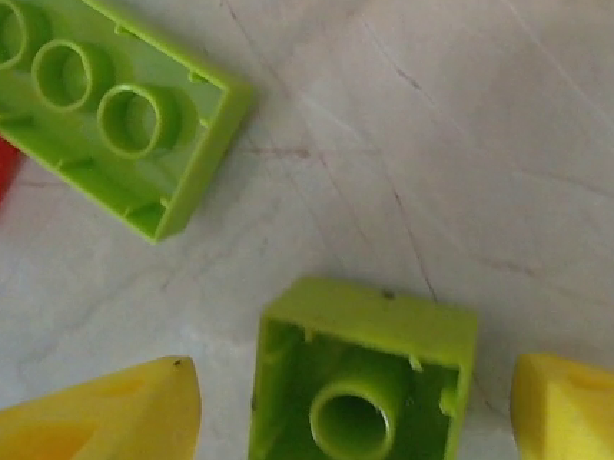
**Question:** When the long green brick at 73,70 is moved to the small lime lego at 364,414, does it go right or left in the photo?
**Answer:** Right

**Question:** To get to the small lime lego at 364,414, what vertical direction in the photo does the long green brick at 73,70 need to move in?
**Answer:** Down

